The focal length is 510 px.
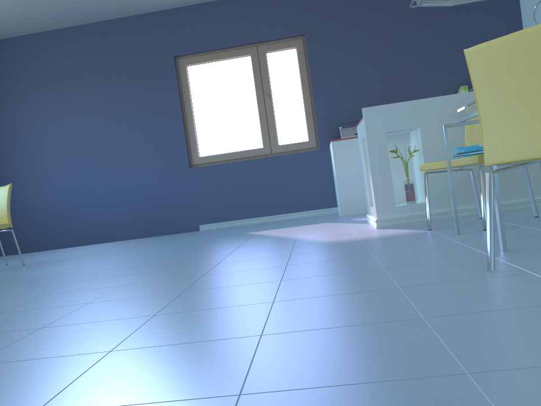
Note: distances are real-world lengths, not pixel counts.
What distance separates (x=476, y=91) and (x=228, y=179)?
4221 mm

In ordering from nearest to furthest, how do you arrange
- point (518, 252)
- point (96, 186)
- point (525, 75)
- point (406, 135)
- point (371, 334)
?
point (371, 334), point (525, 75), point (518, 252), point (406, 135), point (96, 186)

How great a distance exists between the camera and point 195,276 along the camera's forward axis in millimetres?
2360

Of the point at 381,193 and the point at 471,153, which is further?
the point at 381,193

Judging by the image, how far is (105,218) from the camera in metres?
5.81

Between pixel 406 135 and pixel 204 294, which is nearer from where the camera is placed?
pixel 204 294

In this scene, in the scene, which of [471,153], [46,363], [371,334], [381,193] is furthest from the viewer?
[381,193]

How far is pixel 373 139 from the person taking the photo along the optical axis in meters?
3.35

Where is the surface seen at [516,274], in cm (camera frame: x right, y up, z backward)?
(73, -21, -152)

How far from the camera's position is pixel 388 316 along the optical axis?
49.8 inches

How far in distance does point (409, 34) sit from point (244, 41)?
177 centimetres

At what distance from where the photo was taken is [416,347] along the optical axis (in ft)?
3.34

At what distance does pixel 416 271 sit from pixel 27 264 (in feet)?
11.9

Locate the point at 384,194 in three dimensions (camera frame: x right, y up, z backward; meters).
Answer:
(0.75, 0.06, -3.36)

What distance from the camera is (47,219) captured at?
5.88 metres

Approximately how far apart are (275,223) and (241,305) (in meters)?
3.56

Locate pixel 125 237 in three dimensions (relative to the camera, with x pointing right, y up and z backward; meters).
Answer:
(-1.66, -0.40, -5.80)

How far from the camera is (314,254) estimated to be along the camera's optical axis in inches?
99.5

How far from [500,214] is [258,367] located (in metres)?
1.30

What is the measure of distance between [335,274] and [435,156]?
173 cm

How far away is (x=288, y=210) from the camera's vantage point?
221 inches

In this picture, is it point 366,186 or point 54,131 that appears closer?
point 366,186

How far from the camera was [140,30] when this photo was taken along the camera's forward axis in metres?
5.69
